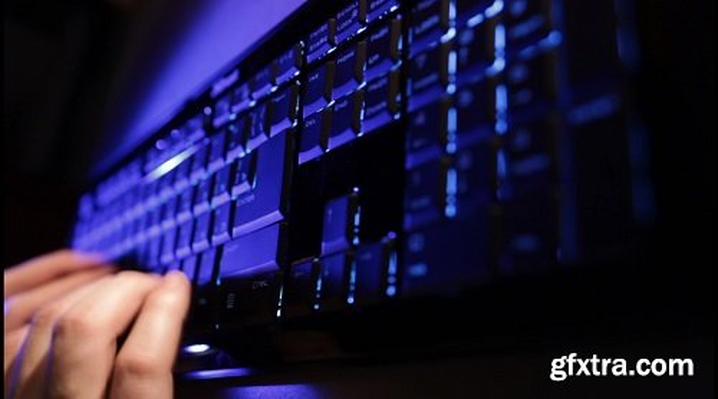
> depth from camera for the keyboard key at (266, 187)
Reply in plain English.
I'd estimate 12.8 inches.
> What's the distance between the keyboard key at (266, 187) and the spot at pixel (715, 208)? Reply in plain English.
Estimated: 5.9 inches.
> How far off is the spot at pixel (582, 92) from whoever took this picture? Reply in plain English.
About 9.4 inches from the camera.
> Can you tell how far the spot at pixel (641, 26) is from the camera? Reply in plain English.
That's 9.4 inches.
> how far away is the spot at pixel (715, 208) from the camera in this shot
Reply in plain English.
About 8.9 inches from the camera.
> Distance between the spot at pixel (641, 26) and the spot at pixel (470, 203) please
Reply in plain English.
Just about 2.3 inches.
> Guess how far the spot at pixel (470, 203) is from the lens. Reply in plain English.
Somewhere near 9.9 inches.
